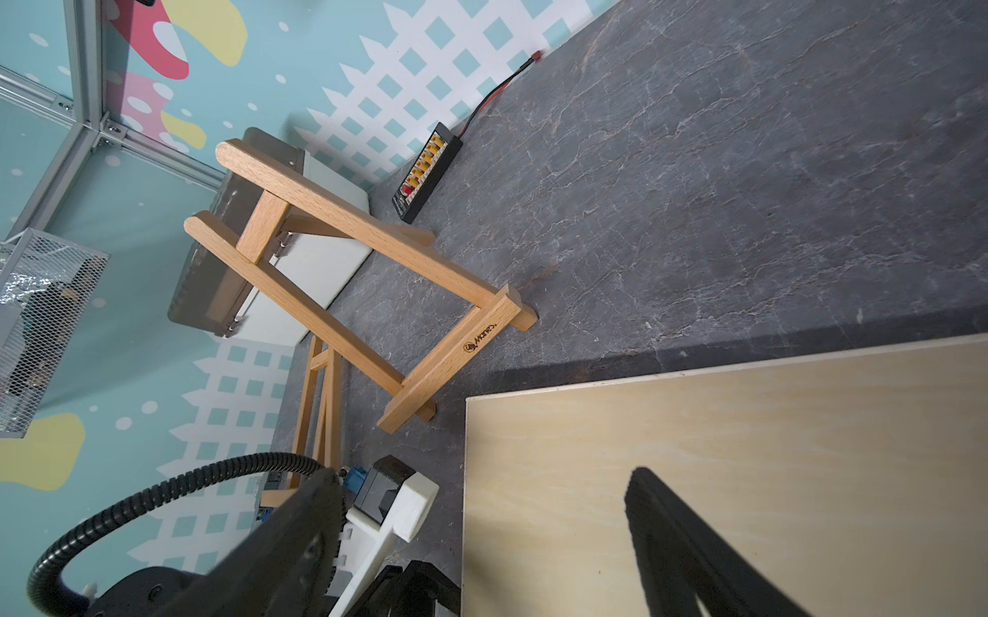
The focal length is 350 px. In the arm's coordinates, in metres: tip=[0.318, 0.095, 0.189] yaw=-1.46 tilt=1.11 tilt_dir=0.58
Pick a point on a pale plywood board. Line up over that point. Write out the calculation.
Pale plywood board: pixel (825, 455)
Where the gripper would land: (681, 492)
Offset right in the image ≈ 0.071 m
Offset up in the image ≈ 0.017 m
Image right, in the arm's axes = (cos(yaw), sin(yaw)) = (cos(-1.46), sin(-1.46)) = (0.111, -0.994)
Image up, in the arm's axes = (-sin(yaw), cos(yaw)) = (0.994, 0.111)
Move = offset right × image right + offset up × image up = 0.071 × (0.111, -0.994) + 0.017 × (0.994, 0.111) = (0.025, -0.069) m
New position = tip + move = (0.318, 0.095) + (0.025, -0.069) = (0.343, 0.026) m
Distance to move = √(0.025² + (-0.069)²) = 0.073 m
Lined up before moving (within 0.02 m)? 0.073 ≥ 0.02, so no
